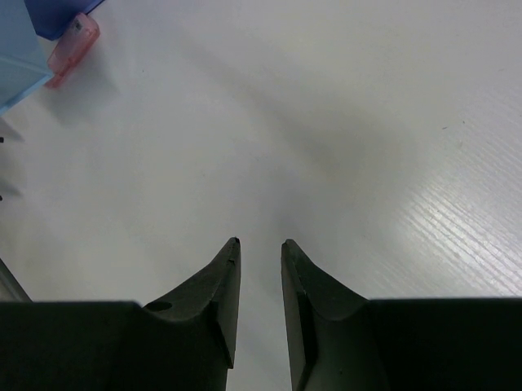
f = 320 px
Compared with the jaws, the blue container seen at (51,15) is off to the left.
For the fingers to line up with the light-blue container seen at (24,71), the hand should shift one hundred fifty-seven millimetres left.
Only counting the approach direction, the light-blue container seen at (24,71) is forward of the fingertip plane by one hundred twenty-three millimetres.
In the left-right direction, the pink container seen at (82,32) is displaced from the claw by one hundred sixty-eight millimetres left.
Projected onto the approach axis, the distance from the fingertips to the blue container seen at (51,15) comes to two hundred forty-five millimetres.
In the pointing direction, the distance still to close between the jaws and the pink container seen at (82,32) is two hundred thirty-four millimetres.
